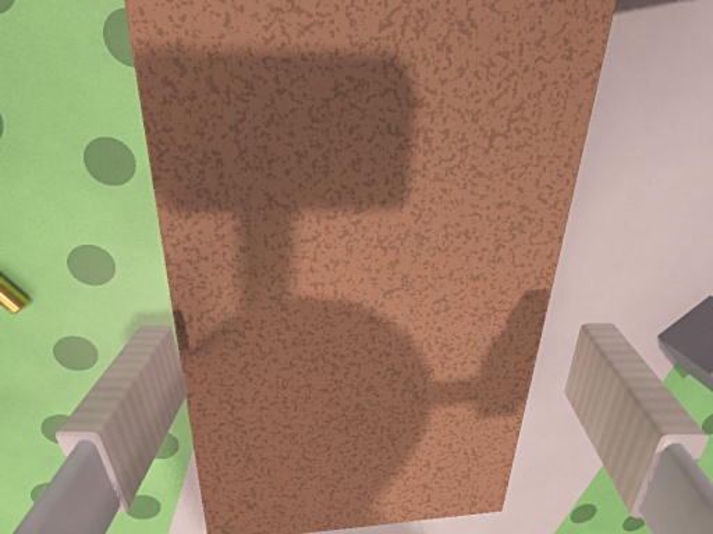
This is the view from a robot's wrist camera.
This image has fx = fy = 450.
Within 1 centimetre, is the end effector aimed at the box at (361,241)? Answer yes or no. No.
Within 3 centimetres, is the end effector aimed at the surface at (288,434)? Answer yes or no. No.
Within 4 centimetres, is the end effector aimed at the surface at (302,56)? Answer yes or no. No.
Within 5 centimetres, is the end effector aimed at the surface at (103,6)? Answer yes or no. No.
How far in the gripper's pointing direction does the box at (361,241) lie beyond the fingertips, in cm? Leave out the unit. 2.2
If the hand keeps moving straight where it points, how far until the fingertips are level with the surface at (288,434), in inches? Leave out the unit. 0.5
